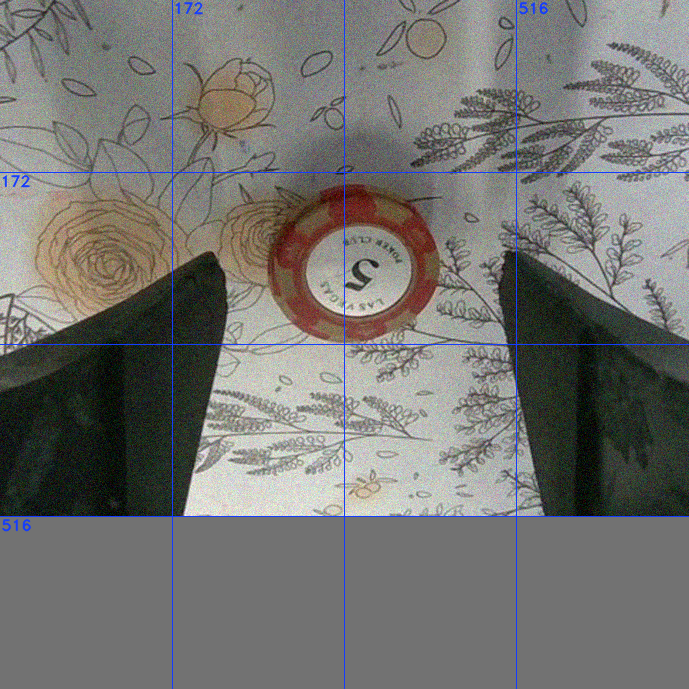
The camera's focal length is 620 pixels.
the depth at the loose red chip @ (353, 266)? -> The loose red chip @ (353, 266) sits about 0.157 m away.
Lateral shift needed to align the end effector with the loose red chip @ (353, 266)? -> My estimate is 0.002 m to the left.
